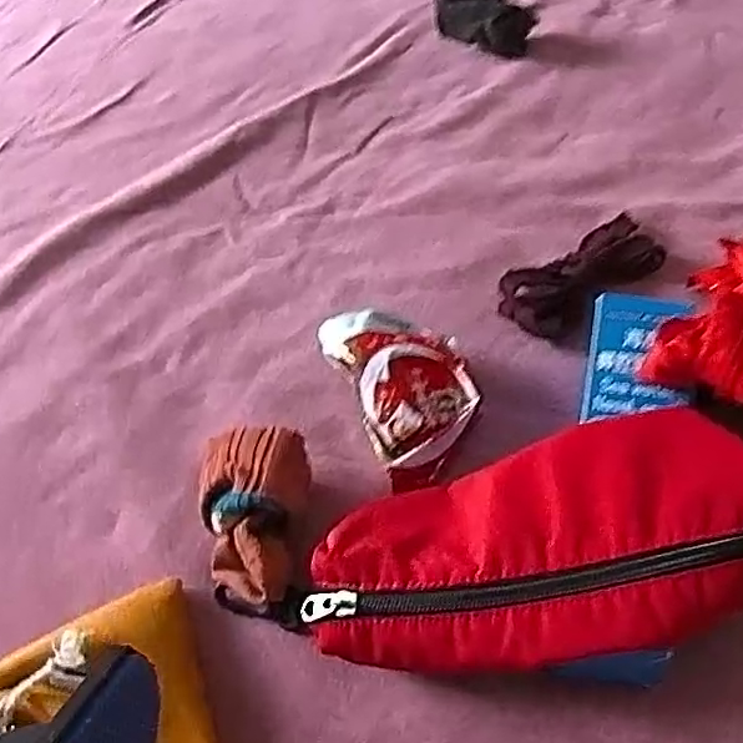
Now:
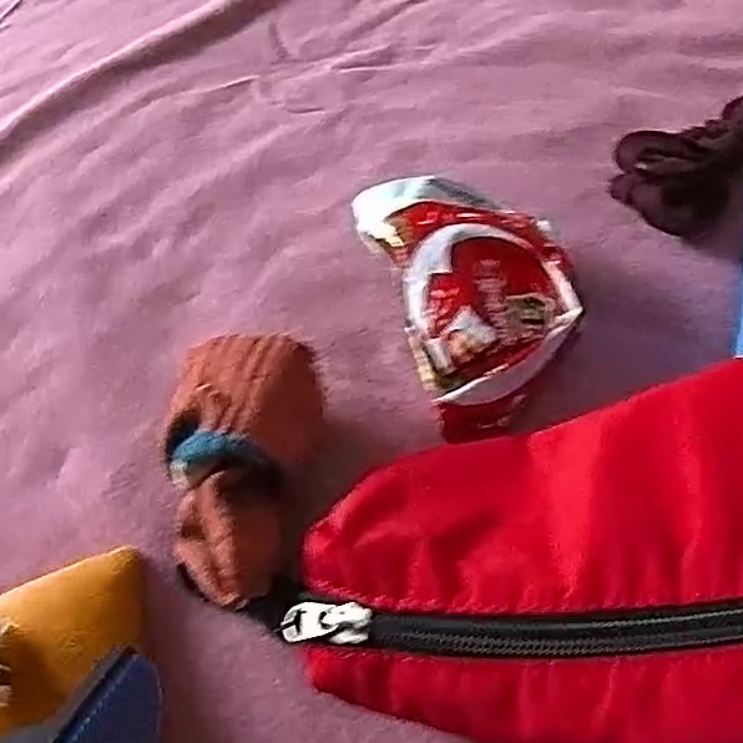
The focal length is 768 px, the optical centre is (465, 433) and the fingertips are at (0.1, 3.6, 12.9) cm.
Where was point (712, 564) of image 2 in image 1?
[566, 548]
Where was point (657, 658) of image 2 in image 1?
[535, 605]
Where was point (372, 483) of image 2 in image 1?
[350, 519]
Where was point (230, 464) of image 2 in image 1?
[254, 513]
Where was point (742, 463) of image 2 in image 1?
[582, 488]
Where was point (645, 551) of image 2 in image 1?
[524, 544]
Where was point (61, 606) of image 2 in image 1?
[127, 621]
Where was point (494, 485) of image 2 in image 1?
[429, 514]
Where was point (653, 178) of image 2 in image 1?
[528, 302]
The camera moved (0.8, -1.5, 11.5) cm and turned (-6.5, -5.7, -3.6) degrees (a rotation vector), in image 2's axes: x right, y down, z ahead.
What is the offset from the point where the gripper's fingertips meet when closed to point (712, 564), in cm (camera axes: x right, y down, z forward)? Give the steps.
Same point in image 1: (566, 548)
Lens distortion: small
With the camera's turn undone = (566, 548) rotated by (6.5, 5.7, 3.6) degrees = (639, 470)
Parallax in y = 470 - 564 = -94 px
Pixels from centre = 470 - 433 = 37 px
Depth = (focal length * move down - pixels from centre * move ahead) / parallax = (768 * (-1.5) - 37 * 11.5) / (-94) = (-1152 - 425.5) / (-94) = -1577.5 / (-94) = 16.8 cm
Right of the camera ~ 5.7 cm
Down from the camera ~ 3.0 cm
Offset = (right, down, depth) - fingertips = (5.7, 3.0, 16.8) - (0.1, 3.6, 12.9) = (5.6, -0.6, 3.9) cm
Between the fingers? no
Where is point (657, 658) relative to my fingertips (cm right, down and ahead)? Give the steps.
Same point in image 1: (535, 605)
Lens distortion: significant, but it mostly cancels in the depth
With the camera's turn undone = (535, 605) rotated by (6.5, 5.7, 3.6) degrees = (603, 523)
Parallax in y = 523 - 658 = -135 px
Pixels from centre = 523 - 433 = 90 px
Depth = (focal length * move down - pixels from centre * move ahead) / parallax = (768 * (-1.5) - 90 * 11.5) / (-135) = (-1152 - 1035) / (-135) = -2187 / (-135) = 16.2 cm
Right of the camera ~ 4.3 cm
Down from the camera ~ 5.0 cm
Offset = (right, down, depth) - fingertips = (4.3, 5.0, 16.2) - (0.1, 3.6, 12.9) = (4.2, 1.4, 3.3) cm
Between the fingers? no
